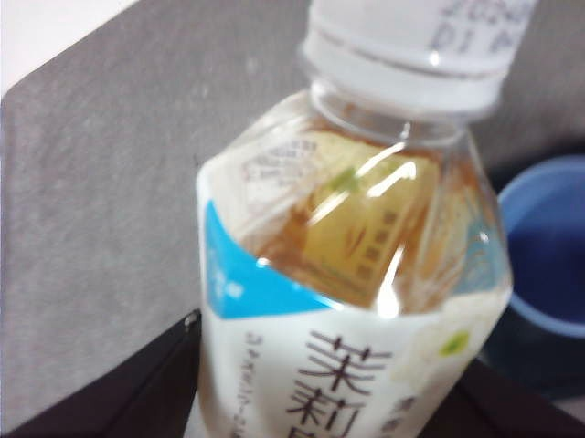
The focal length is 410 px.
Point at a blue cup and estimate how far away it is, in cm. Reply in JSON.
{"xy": [543, 200], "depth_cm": 24.1}
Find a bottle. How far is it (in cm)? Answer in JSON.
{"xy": [356, 269], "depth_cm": 12.3}
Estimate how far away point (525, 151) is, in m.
0.329
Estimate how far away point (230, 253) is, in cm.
7.3
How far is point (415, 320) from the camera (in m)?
0.072
